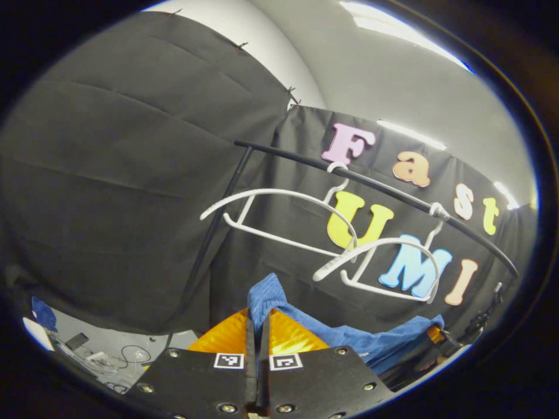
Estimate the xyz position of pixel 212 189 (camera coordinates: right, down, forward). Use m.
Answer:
(-0.364, -0.128, 0.967)

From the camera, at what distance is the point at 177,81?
1.835 ft

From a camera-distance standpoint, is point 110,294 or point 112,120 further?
point 110,294

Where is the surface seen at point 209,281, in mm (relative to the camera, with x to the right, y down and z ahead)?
(-413, 506, 996)

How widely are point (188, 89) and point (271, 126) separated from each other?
1.999 ft

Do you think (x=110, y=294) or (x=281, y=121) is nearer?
(x=110, y=294)

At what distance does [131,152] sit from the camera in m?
0.534

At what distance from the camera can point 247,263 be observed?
907mm

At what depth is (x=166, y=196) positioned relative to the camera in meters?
0.749

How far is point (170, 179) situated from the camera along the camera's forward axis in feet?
2.426

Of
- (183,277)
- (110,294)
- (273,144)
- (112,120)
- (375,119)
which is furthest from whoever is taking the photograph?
(375,119)

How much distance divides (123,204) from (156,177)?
0.666 feet

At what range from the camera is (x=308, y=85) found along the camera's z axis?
5.478 ft

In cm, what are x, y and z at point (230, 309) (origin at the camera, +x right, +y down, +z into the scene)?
(-25.9, 65.1, 89.3)

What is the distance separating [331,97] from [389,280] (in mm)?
2599

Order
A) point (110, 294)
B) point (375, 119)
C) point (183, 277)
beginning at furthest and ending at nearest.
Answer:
point (375, 119) > point (183, 277) > point (110, 294)

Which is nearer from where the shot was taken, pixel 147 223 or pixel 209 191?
pixel 147 223

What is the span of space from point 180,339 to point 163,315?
0.948 feet

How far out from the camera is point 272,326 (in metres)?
0.096

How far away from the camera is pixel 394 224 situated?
829 mm

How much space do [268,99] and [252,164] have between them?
1.935ft

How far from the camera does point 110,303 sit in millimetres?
572

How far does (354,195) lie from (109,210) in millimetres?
1158
